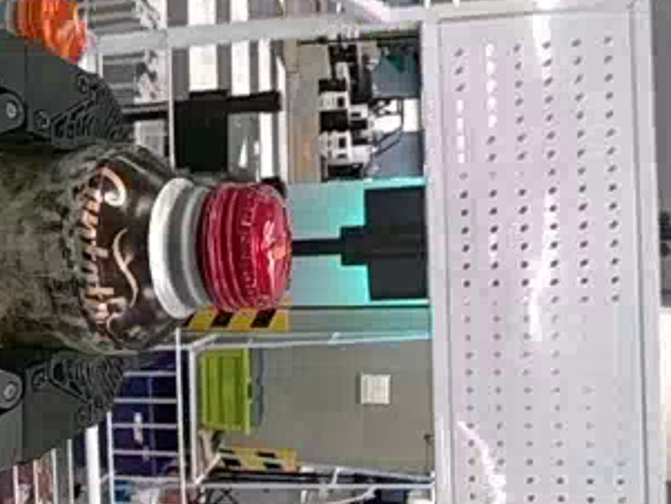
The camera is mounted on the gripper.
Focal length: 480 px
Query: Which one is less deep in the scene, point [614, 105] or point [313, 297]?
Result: Point [614, 105].
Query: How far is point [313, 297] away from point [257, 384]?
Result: 43cm.
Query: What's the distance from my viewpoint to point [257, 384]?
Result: 198cm.
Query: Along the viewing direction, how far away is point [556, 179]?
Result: 44cm.
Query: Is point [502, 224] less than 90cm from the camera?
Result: Yes.
